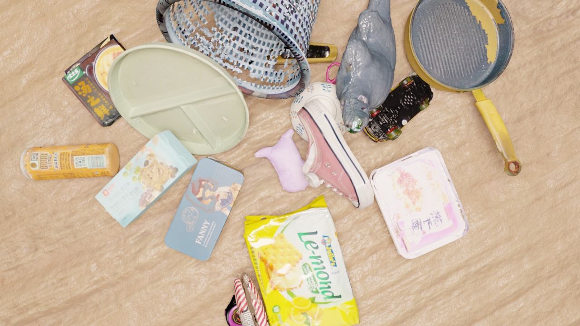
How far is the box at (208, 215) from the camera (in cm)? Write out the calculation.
Opposite edges: (224, 163), (184, 254)
Actual size ≈ 17.5 cm
Size in the image = √((224 - 184)² + (254 - 163)²) = 99 px
Focal length ≈ 420 px
Distance = focal length · actual size / size in the image = 420 · 17.5 / 99 = 74.2 cm
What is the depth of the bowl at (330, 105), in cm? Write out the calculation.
Opposite edges: (330, 83), (342, 134)
Actual size ≈ 9.2 cm
Size in the image = √((342 - 330)² + (134 - 83)²) = 52 px
Distance = focal length · actual size / size in the image = 420 · 9.2 / 52 = 74.3 cm
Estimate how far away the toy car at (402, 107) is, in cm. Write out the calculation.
Opposite edges: (425, 82), (370, 138)
Actual size ≈ 14.3 cm
Size in the image = √((425 - 370)² + (138 - 82)²) = 78 px
Distance = focal length · actual size / size in the image = 420 · 14.3 / 78 = 77.0 cm
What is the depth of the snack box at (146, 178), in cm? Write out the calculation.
Opposite edges: (108, 213), (181, 143)
Actual size ≈ 17.2 cm
Size in the image = √((181 - 108)² + (213 - 143)²) = 101 px
Distance = focal length · actual size / size in the image = 420 · 17.2 / 101 = 71.5 cm
